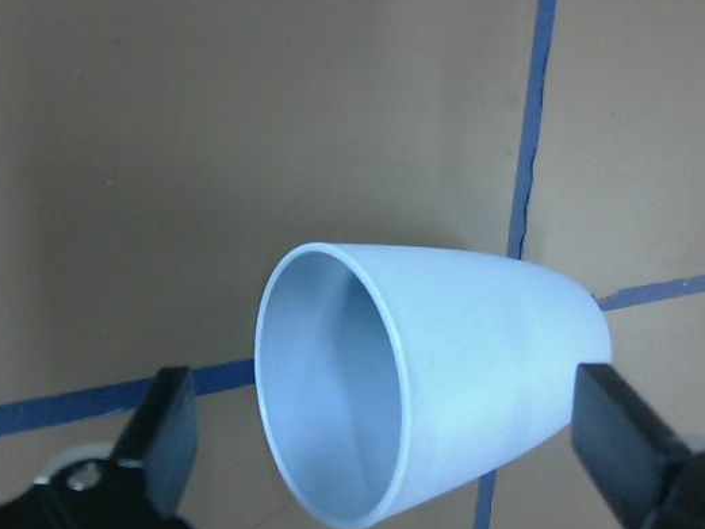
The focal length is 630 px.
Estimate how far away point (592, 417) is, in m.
0.13
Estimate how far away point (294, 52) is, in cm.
19.8
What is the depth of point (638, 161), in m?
0.29
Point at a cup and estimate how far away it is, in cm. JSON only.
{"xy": [414, 367], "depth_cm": 15.2}
